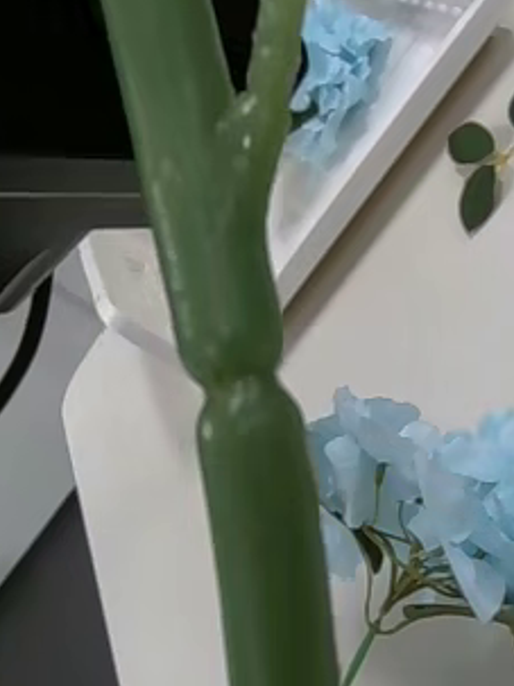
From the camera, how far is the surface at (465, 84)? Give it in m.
~0.667 m
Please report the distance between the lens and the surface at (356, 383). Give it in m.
~0.587 m
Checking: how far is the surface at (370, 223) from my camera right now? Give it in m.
~0.679 m
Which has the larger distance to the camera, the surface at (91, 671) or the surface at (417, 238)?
The surface at (91, 671)
